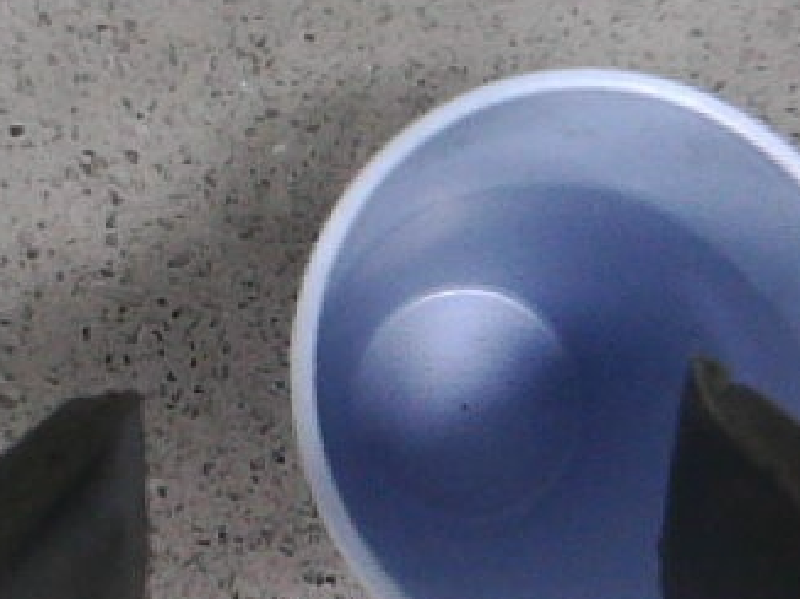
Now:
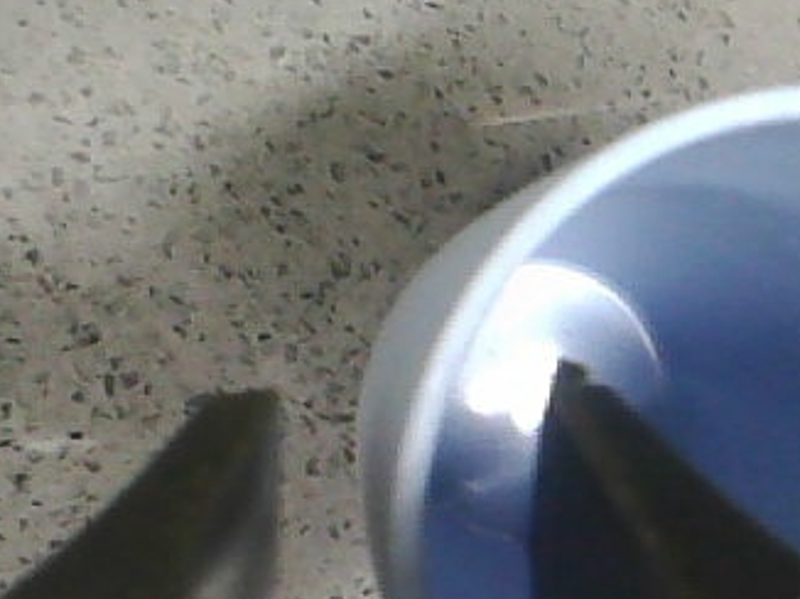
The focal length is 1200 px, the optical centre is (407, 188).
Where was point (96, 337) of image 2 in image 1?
out of view
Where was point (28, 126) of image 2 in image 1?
out of view
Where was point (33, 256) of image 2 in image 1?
out of view
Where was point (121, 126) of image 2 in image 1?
out of view
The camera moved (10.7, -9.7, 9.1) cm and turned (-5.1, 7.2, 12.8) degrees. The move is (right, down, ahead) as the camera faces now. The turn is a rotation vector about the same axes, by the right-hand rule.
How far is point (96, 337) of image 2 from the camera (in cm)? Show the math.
Same point in image 1: out of view, so can't triangulate
Depth by eye ~ 19.5 cm
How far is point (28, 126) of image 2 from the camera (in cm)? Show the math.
Same point in image 1: out of view, so can't triangulate
Depth by eye ~ 19.9 cm
